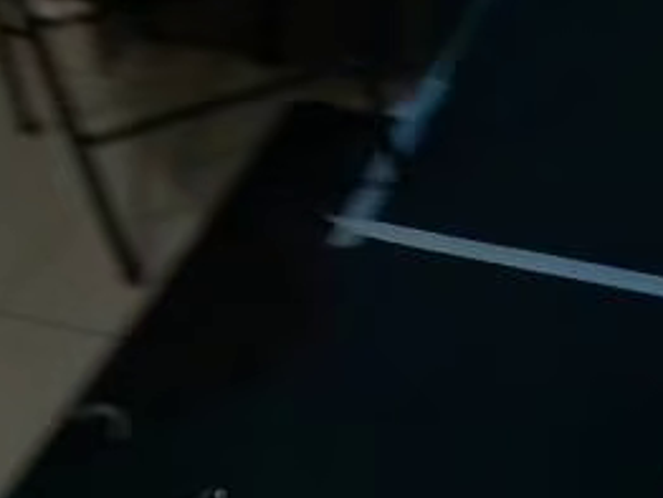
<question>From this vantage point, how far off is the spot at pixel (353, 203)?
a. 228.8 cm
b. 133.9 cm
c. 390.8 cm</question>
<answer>b</answer>
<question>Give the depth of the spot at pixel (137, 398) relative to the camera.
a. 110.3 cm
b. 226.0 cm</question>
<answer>a</answer>
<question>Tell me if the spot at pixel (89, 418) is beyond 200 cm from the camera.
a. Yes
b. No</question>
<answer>b</answer>
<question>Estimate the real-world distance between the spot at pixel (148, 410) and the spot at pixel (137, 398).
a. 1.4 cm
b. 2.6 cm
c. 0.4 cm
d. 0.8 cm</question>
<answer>b</answer>
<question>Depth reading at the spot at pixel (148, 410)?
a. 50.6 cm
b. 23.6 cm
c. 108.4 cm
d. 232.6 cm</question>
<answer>c</answer>
